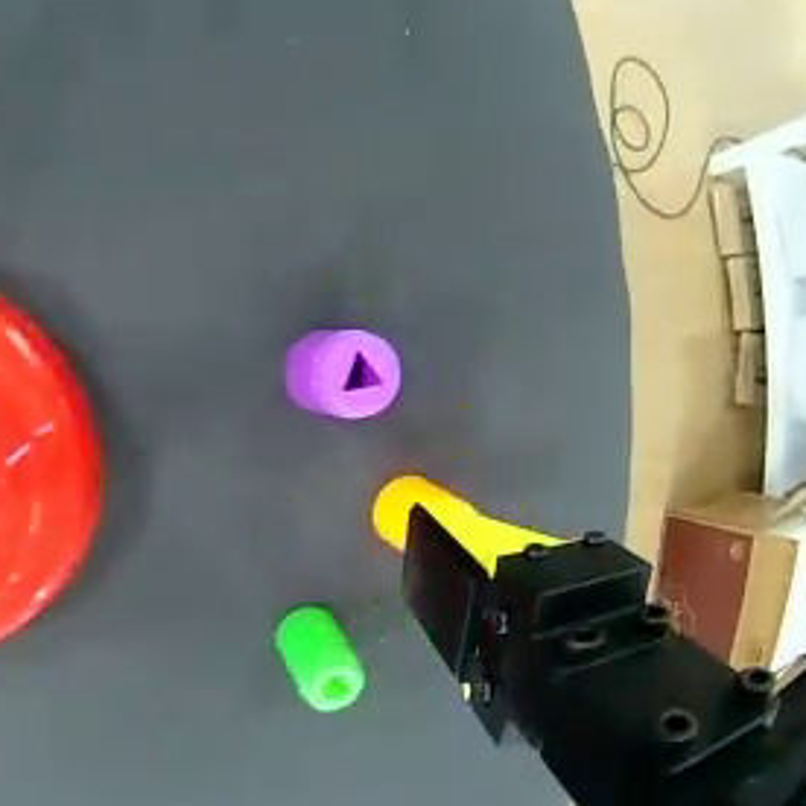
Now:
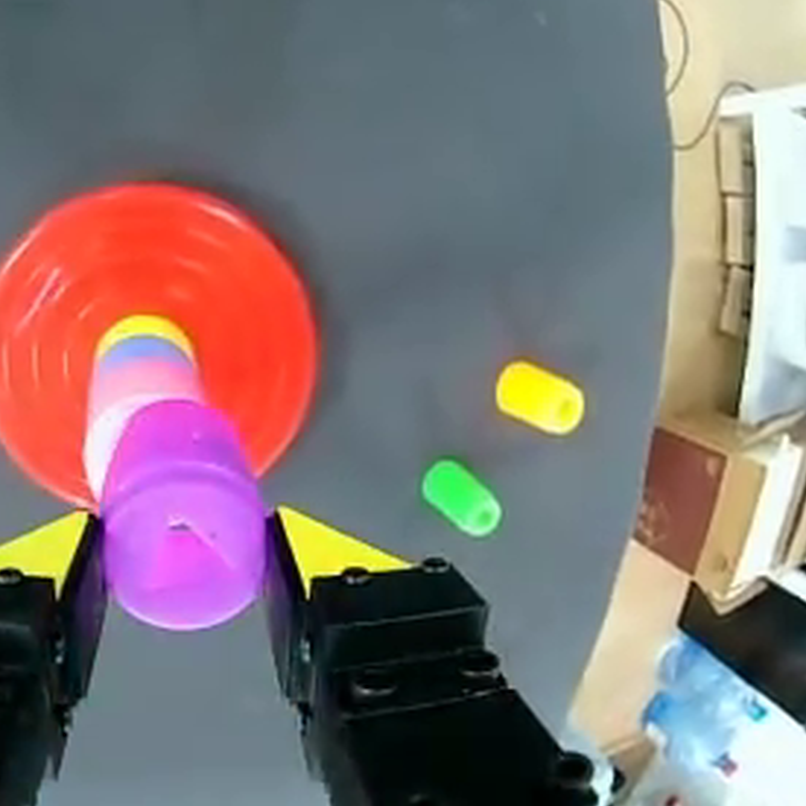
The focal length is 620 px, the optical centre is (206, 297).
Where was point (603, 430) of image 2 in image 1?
hidden
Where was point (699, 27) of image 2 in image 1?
[678, 90]
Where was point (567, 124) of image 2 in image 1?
[451, 157]
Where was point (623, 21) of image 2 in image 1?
[521, 26]
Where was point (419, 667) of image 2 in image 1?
on the gripper
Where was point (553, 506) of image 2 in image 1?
hidden
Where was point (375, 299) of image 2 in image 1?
[187, 402]
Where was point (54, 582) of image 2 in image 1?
on the gripper
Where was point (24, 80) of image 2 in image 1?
out of view
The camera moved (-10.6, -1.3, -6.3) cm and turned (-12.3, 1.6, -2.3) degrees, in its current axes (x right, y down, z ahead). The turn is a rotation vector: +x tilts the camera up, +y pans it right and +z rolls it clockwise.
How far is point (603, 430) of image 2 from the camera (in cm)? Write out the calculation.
Same point in image 1: hidden, so can't triangulate
Depth ≈ 34.2 cm
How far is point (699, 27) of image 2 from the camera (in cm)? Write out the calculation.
Same point in image 1: (678, 90)
Lens distortion: too large to triangulate
Depth ≈ 103.7 cm
